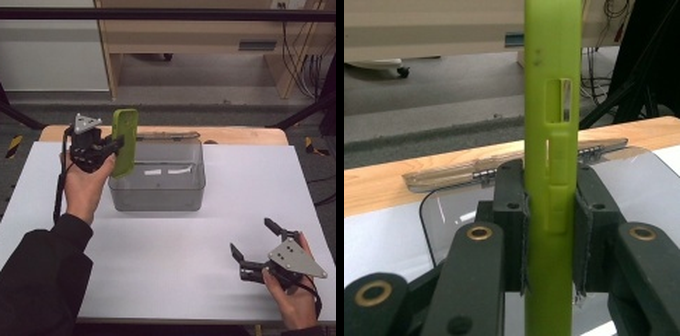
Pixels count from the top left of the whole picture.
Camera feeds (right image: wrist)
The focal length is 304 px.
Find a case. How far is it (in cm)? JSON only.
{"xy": [553, 140], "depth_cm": 8.6}
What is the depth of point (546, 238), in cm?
9.0
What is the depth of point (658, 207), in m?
0.306
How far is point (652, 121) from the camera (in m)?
0.570
